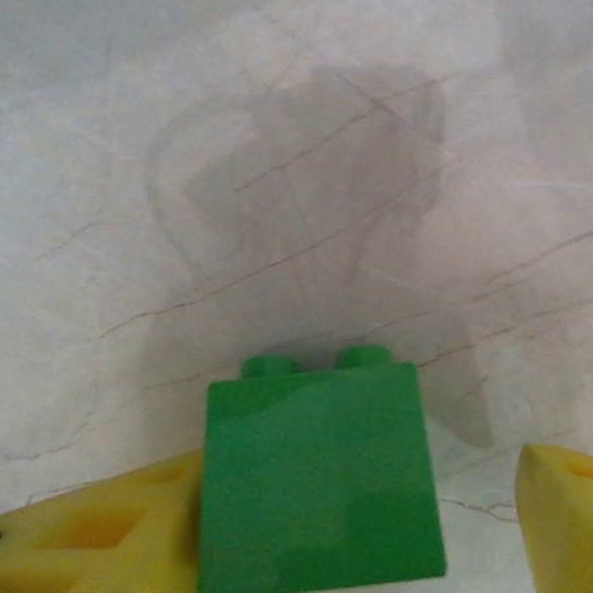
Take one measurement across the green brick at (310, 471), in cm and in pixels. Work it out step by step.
Physical span ≈ 3.1 cm
Edges: (203, 483), (428, 459)
Span in the image = √((428 − 203)² + (483 − 459)²) = 226 px
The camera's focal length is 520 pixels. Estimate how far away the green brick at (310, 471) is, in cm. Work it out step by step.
Depth = focal length × physical span ÷ span in the image = 520 × 3.1 ÷ 226 = 7.1 cm
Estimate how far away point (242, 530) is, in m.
0.07
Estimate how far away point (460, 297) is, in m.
0.09
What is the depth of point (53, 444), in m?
0.09
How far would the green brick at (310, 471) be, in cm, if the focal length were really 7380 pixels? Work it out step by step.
Depth = focal length × physical span ÷ span in the image = 7380 × 3.1 ÷ 226 = 101.2 cm
